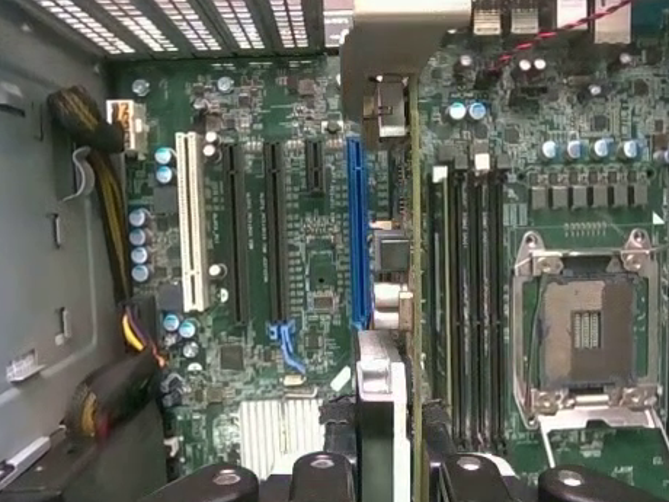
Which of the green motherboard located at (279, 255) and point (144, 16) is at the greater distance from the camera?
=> green motherboard located at (279, 255)
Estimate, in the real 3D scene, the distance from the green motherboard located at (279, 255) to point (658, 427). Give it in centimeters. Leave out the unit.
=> 20.7
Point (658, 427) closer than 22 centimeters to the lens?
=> Nope.
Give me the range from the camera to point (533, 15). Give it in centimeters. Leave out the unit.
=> 26.7
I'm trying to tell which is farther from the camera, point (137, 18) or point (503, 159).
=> point (503, 159)
